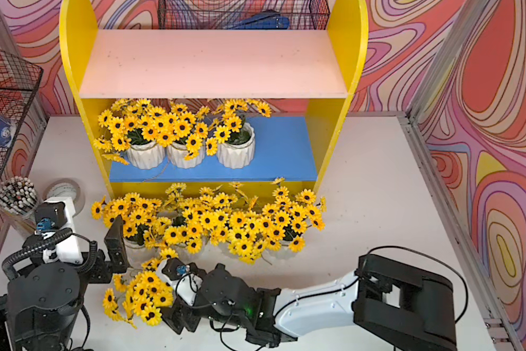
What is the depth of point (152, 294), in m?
0.73
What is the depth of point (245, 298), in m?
0.64
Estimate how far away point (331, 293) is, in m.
0.54
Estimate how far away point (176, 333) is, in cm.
73.8
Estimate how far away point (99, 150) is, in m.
0.82
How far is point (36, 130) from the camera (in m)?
1.24
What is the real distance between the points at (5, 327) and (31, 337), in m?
0.05
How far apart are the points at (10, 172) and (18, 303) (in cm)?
76.4
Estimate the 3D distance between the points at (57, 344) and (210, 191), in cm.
51.0
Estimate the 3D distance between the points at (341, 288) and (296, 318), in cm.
9.7
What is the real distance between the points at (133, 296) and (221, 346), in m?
0.18
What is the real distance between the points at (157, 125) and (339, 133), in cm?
37.3
